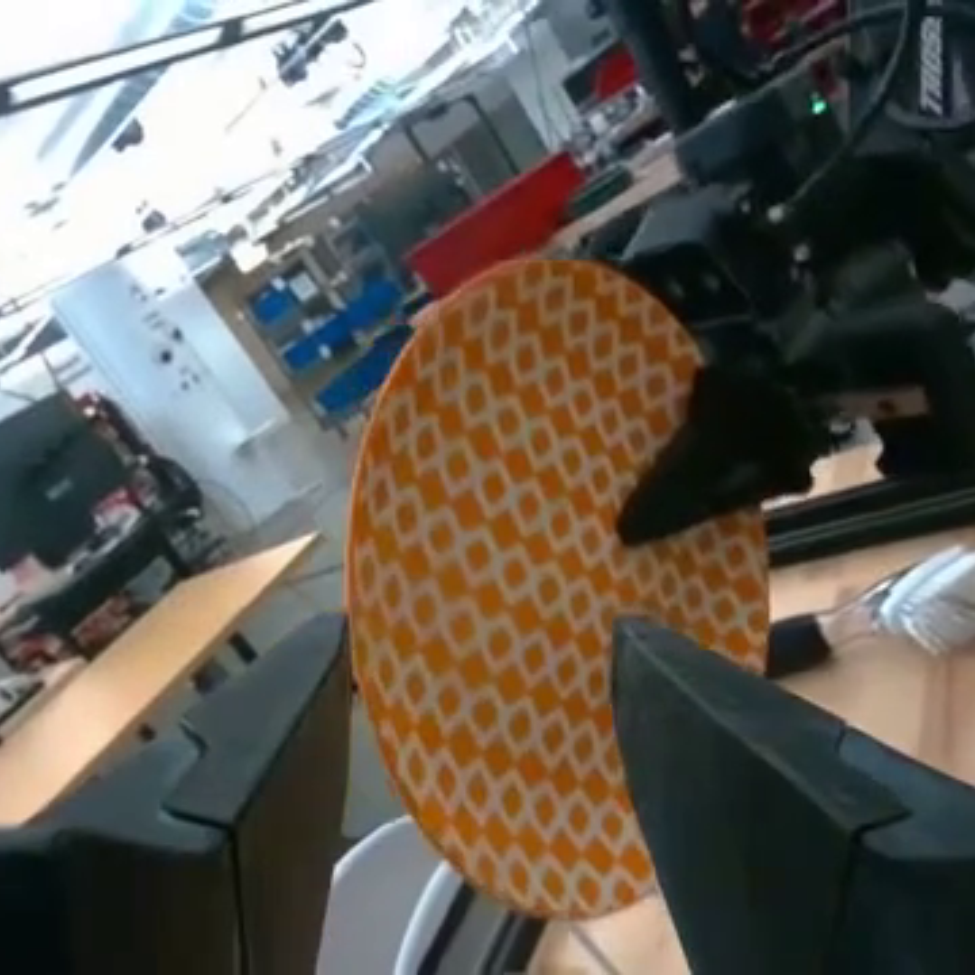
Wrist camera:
Robot, how far forward along the tool axis is the patterned plate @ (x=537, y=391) from your fingertips?
(A) 18.8 cm
(B) 8.6 cm
Answer: (A) 18.8 cm
Find the left/right offset of the patterned plate relative to the tips of the gripper.
(A) 3.4 cm right
(B) 3.4 cm left
Answer: (A) 3.4 cm right
